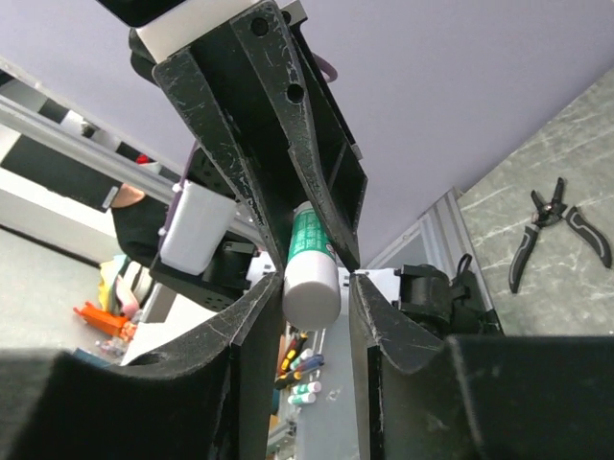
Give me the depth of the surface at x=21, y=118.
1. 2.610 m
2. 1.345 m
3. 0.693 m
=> 3
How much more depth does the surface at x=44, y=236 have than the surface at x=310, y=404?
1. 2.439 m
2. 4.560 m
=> 1
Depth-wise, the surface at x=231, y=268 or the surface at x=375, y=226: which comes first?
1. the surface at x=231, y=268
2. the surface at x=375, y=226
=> 1
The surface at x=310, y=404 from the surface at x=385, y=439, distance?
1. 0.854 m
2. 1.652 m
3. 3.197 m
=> 1
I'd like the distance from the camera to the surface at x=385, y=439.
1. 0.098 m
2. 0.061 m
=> 2
